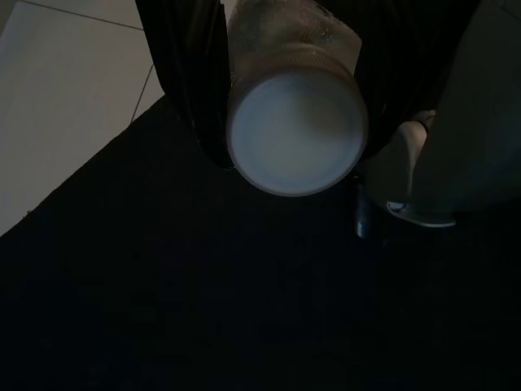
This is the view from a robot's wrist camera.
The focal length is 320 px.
What's the white lid's width? I need it in inches. Reply in plain English.
The real-world width of the white lid is close to 1.3 inches.

From this vantage point, how far off is the white lid? I need it in inches. Reply in plain English.
The distance from the camera to the white lid comes out to 3.1 inches.

